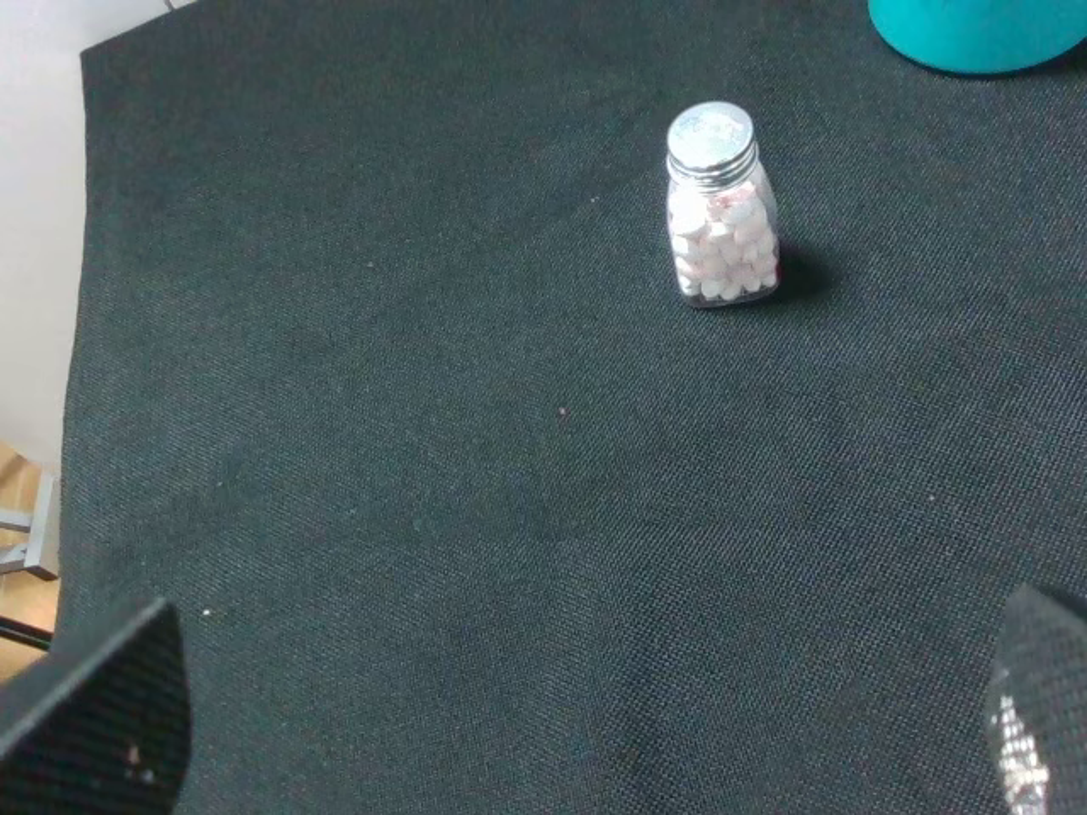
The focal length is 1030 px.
> how wide the bottle is?
A: 0.5 inches
B: 0.9 inches
C: 1.6 inches
C
